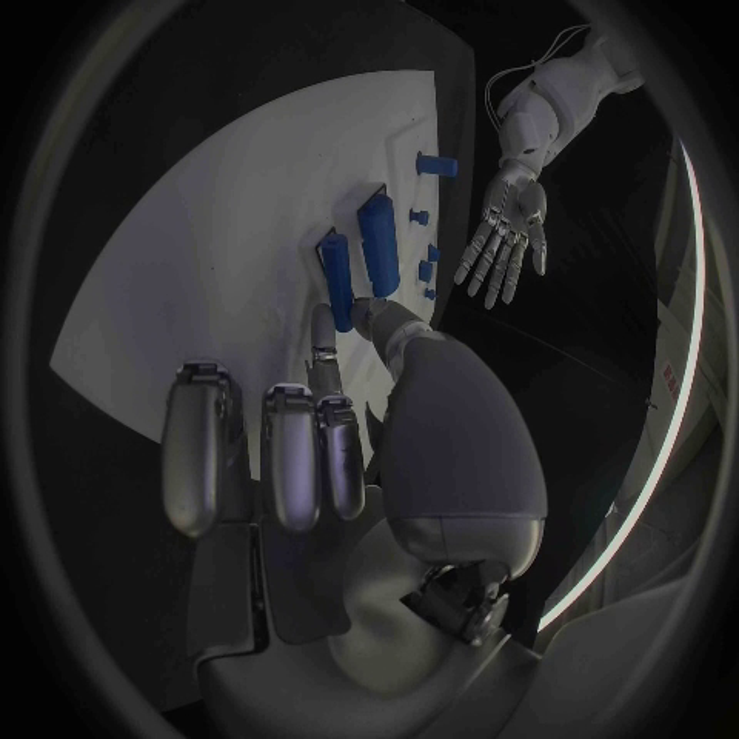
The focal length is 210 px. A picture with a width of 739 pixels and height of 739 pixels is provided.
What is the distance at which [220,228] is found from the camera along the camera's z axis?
0.071m

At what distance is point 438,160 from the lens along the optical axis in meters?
0.165

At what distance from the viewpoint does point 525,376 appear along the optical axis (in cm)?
57.9

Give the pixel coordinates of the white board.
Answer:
(202, 294)

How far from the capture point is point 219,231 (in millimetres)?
71

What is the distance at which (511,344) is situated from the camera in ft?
1.989

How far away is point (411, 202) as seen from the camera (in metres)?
0.205

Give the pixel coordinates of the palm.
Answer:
(399, 624)

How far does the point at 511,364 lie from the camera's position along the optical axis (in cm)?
59.9

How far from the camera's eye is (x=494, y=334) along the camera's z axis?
2.060 ft
